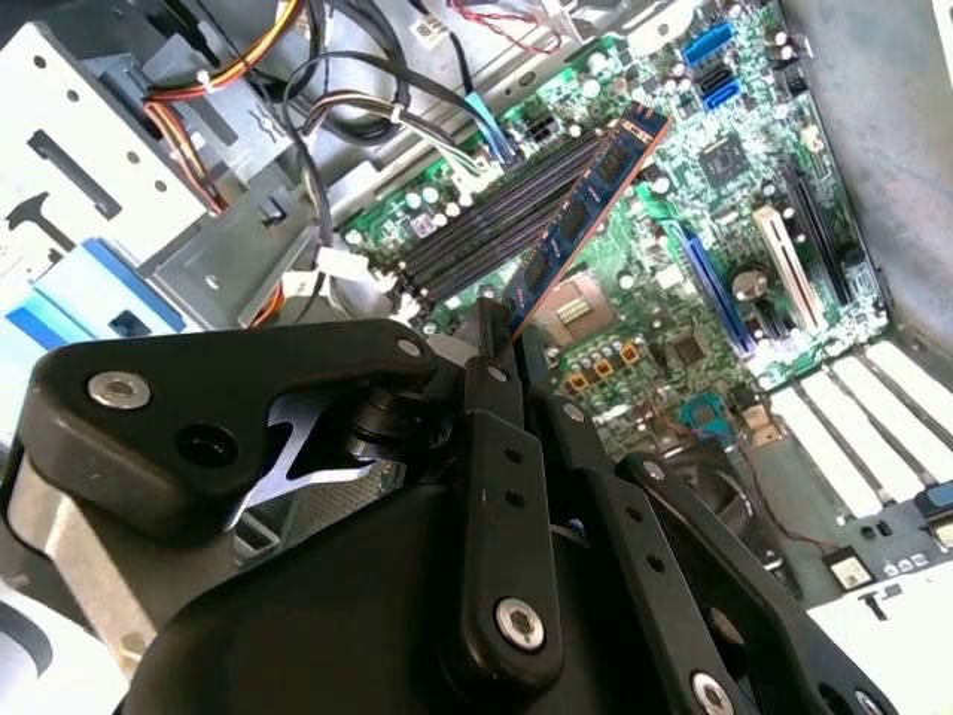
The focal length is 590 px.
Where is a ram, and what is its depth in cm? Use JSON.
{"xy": [588, 201], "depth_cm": 14.2}
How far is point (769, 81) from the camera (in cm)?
29.0
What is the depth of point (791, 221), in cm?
32.5
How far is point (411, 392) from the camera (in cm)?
10.8
